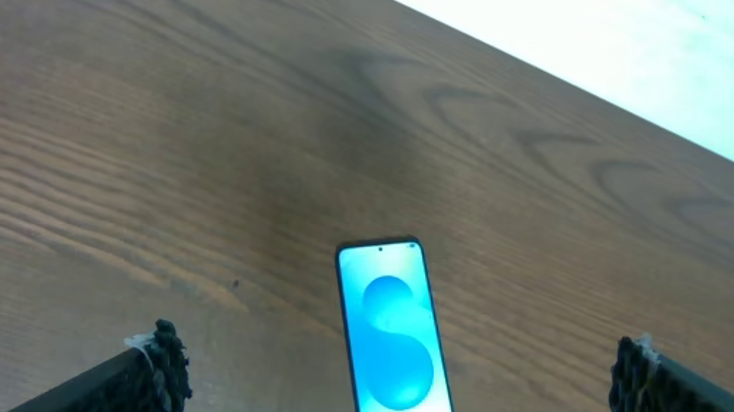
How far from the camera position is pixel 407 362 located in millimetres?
362

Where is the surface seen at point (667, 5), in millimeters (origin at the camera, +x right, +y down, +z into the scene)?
(281, -188, 412)

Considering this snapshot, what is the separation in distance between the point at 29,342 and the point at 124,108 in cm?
18.0

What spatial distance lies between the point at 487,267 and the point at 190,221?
25.3 centimetres

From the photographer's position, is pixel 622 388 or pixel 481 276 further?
pixel 481 276

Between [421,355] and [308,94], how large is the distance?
249mm

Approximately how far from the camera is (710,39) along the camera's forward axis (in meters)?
0.43

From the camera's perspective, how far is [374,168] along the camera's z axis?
42.2 cm

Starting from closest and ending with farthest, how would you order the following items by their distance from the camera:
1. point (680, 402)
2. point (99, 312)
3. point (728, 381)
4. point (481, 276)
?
point (680, 402)
point (99, 312)
point (481, 276)
point (728, 381)

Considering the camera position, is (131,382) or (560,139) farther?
(560,139)

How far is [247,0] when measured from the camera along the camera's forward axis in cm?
44.8

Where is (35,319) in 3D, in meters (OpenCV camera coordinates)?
(-0.215, 0.074, 0.318)

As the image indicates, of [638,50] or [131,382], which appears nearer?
[131,382]

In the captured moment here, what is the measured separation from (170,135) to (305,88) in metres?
0.12

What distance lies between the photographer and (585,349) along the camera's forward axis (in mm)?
415

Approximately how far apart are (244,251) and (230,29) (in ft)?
0.68

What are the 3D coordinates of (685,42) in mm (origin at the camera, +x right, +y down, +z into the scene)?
(319, -164, 439)

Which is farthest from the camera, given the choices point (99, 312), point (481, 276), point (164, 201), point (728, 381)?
point (728, 381)

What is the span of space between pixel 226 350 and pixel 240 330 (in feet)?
0.05

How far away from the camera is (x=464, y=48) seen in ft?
1.65

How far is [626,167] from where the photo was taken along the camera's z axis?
50.9cm

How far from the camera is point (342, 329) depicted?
1.201ft

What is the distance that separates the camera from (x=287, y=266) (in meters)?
0.37
